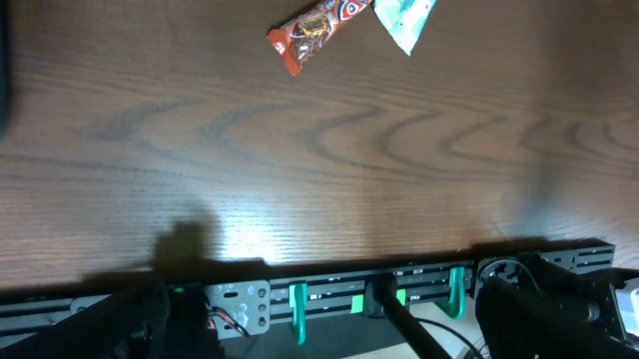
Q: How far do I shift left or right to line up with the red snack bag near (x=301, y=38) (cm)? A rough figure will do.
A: 2 cm to the left
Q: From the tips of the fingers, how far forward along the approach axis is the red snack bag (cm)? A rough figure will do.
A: 31 cm
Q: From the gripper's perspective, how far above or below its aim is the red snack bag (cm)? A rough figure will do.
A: 6 cm up
